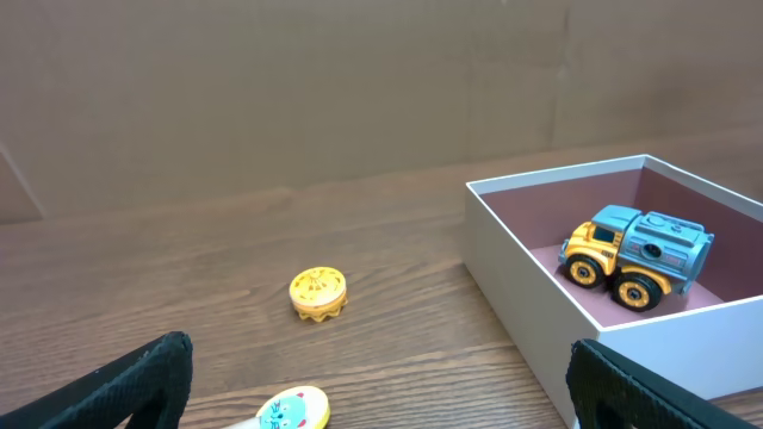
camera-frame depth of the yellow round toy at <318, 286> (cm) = 34.8
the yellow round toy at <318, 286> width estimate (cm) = 4.9
